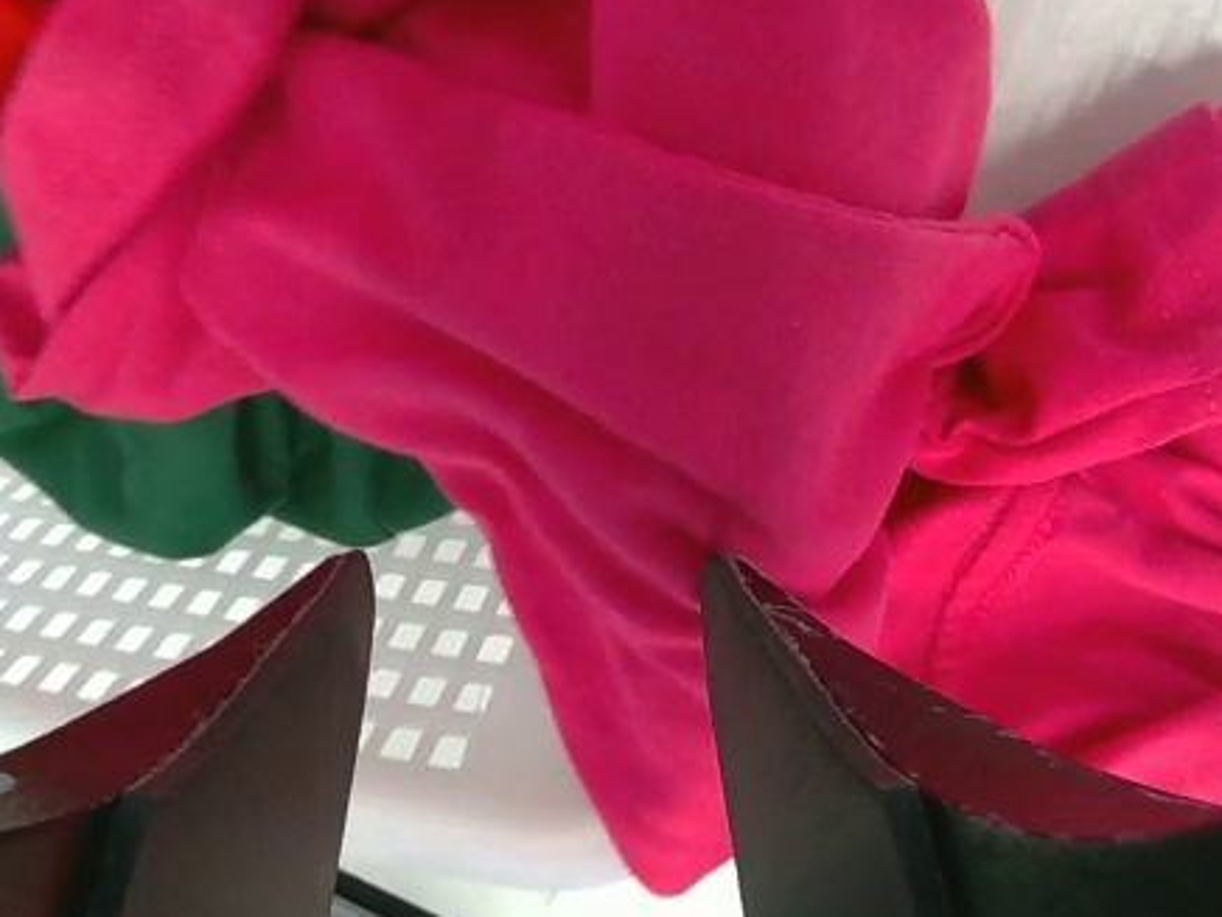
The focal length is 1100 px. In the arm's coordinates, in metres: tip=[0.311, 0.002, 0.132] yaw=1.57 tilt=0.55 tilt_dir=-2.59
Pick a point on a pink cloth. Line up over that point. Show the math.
Pink cloth: at (517, 113)
Going straight down, the gripper lands at: (563, 530)
Gap right in the picture ≈ -0.011 m
Gap up in the picture ≈ 0.057 m
Picture right, in the arm's axes = (cos(yaw), sin(yaw)) = (cos(1.57), sin(1.57)) = (0.001, 1.000)
Picture up, in the arm's axes = (-sin(yaw), cos(yaw)) = (-1.000, 0.001)
Move = gap right * picture right + gap up * picture up = -0.011 * (0.001, 1.000) + 0.057 * (-1.000, 0.001) = (-0.057, -0.011) m
New position = tip + move = (0.311, 0.002) + (-0.057, -0.011) = (0.254, -0.009) m
Length of the move = sqrt((-0.057)^2 + (-0.011)^2) = 0.058 m
Lined up to begin with (within 0.02 m)? 0.058 >= 0.02, so no
